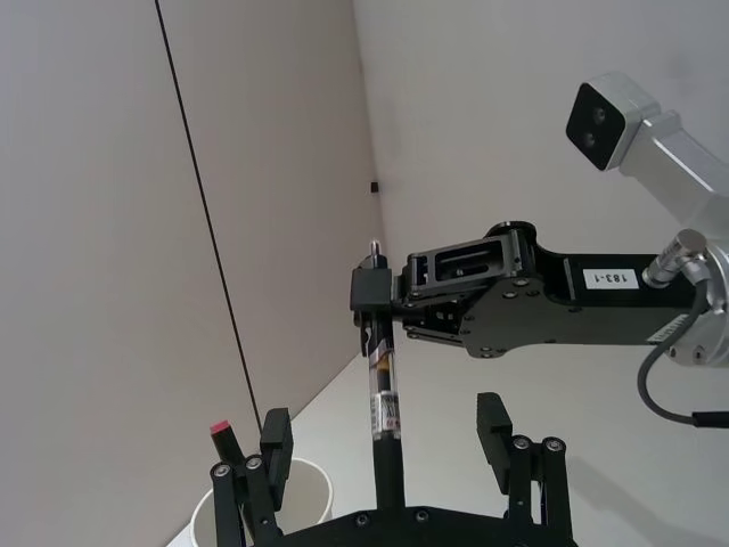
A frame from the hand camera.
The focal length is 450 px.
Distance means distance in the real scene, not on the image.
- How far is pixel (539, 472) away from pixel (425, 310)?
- Best guess: 8.3 centimetres.
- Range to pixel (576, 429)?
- Its depth is about 49.0 centimetres.
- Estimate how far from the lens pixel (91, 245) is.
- 35.3 centimetres from the camera.
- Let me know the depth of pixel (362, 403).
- 59.0 centimetres or so.
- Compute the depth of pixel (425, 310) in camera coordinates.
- That's 20.7 centimetres.
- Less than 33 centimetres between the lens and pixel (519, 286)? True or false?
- true
